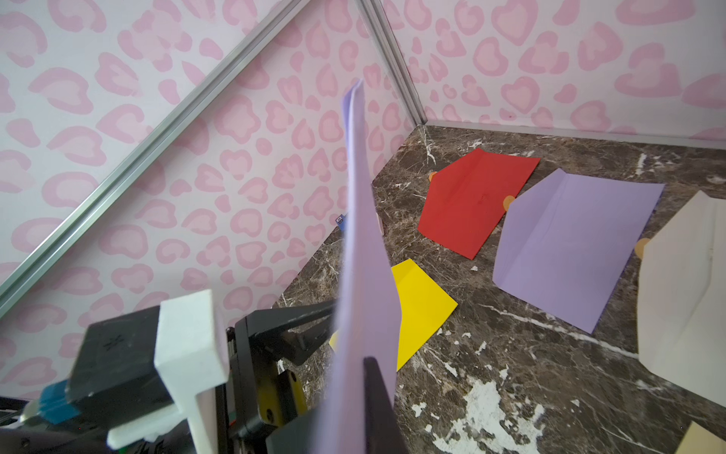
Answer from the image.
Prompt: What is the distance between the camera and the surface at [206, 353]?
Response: 9.8 cm.

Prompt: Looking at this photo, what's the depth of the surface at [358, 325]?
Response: 8.7 cm.

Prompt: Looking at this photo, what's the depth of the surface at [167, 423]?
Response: 10.5 cm.

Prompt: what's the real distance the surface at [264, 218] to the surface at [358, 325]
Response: 59.1 cm.

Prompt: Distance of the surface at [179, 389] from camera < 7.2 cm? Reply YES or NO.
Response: NO.

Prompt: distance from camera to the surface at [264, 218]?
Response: 62.7 cm.

